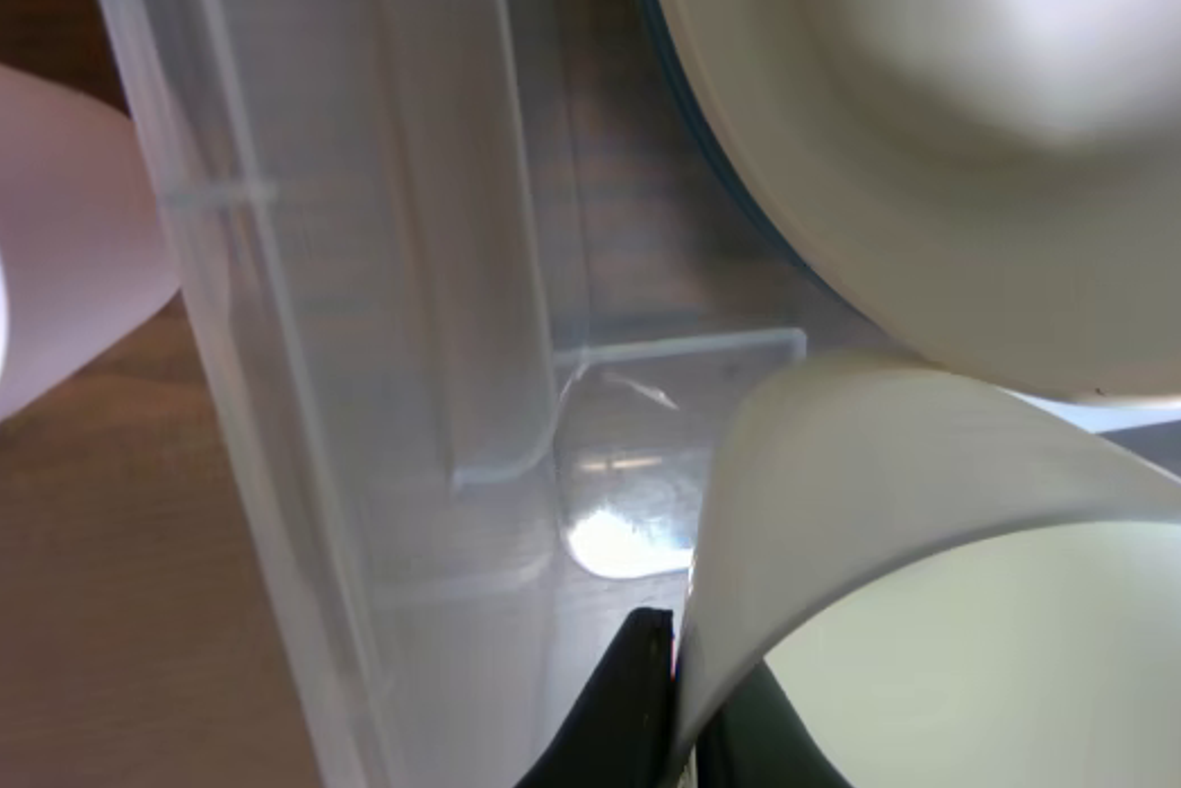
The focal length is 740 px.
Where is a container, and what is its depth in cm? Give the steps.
Position in the image: (497, 305)
Endpoints: (220, 406), (768, 249)
Size in pixels = sqrt((768 - 220)**2 + (406 - 249)**2) = 570 px
Actual size ~ 15.3 cm
Distance = focal length * actual size / size in pixels = 740 * 15.3 / 570 = 19.9 cm
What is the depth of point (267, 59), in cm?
17.1
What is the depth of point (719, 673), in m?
0.073
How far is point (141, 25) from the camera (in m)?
0.166
